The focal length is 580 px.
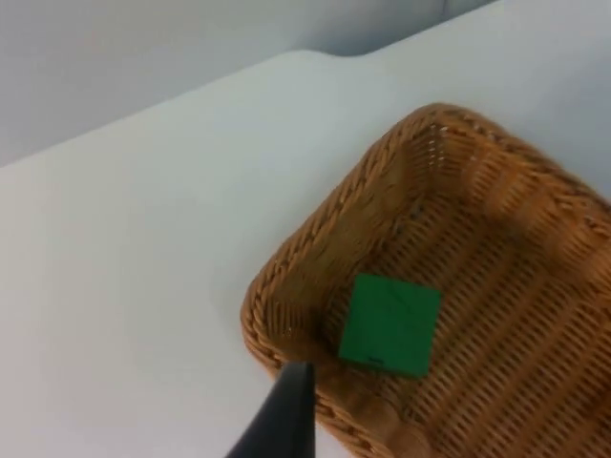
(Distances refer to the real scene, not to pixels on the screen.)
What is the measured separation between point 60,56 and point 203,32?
3.56 inches

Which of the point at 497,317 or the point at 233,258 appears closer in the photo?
the point at 497,317

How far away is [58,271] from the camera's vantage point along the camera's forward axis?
1.362ft

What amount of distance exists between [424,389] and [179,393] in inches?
6.18

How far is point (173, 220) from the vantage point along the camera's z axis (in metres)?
0.418

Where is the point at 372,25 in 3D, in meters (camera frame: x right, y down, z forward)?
(0.049, -0.166, 0.456)

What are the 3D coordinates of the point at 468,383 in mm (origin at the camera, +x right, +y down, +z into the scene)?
(97, 88, 360)

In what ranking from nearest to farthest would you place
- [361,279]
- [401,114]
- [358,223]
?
[361,279]
[358,223]
[401,114]

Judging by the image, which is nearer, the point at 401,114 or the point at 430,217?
the point at 430,217

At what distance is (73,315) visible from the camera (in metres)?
0.405

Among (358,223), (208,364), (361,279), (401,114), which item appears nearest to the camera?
(361,279)

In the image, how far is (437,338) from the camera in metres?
0.369

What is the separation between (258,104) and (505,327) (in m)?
0.234

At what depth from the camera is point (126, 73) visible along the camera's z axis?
0.396m

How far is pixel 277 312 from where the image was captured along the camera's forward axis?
0.341 metres

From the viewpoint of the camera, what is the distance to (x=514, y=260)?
0.377 m

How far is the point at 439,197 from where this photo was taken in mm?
388

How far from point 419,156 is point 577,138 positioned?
125 mm

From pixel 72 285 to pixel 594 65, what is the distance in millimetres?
401

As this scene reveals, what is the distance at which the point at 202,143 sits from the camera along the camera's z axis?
433 mm

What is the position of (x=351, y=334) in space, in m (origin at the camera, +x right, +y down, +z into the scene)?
(0.023, 0.052, 0.321)

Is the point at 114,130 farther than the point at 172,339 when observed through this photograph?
Yes

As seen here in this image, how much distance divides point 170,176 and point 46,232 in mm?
97
